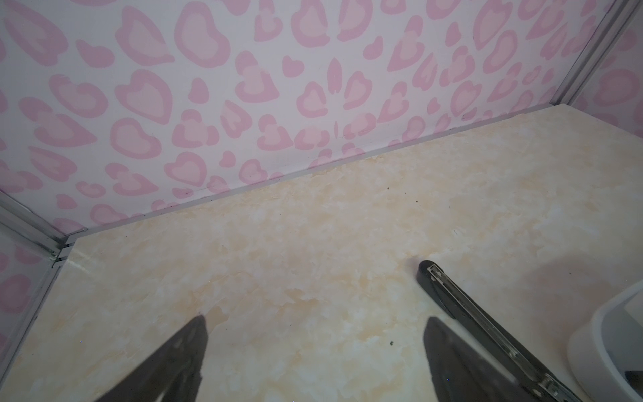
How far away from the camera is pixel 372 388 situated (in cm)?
24.3

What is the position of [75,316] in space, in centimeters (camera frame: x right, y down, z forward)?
(-34.9, 15.9, 32.9)

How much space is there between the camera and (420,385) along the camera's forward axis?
24.1 cm

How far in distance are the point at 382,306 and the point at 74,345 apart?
41.8 cm

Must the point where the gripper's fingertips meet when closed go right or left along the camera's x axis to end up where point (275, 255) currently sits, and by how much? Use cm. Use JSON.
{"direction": "left", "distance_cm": 5.9}

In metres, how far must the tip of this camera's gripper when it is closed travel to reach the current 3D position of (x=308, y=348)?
0.214

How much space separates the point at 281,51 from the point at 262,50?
3.0 cm

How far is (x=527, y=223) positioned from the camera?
1.147 ft

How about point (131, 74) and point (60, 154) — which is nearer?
point (131, 74)

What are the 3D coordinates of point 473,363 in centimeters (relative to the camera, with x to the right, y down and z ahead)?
(4.8, 4.6, 6.7)

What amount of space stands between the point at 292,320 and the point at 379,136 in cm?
39.9

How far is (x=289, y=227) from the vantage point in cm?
39.2

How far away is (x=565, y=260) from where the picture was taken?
30.8 cm

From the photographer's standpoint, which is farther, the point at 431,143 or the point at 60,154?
the point at 431,143

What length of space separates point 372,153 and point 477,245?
0.862ft

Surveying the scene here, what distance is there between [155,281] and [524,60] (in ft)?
2.687

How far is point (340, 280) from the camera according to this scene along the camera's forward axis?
323 millimetres

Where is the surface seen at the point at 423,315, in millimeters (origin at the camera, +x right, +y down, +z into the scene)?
(140, 135, 283)

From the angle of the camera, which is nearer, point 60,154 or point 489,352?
point 489,352

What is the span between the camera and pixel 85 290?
0.354 metres

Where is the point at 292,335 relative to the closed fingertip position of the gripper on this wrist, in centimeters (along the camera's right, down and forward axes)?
(-2.5, 10.8, 19.0)

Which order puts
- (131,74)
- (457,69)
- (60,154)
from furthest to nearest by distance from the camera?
(457,69) → (60,154) → (131,74)

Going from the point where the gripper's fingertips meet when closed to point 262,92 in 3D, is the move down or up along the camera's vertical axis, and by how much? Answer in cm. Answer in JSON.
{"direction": "up", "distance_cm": 22.4}

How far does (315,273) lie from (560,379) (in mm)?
281

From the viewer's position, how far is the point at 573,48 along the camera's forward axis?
1.625 feet

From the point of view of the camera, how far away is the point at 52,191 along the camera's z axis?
396 millimetres

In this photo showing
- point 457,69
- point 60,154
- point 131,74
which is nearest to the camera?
point 131,74
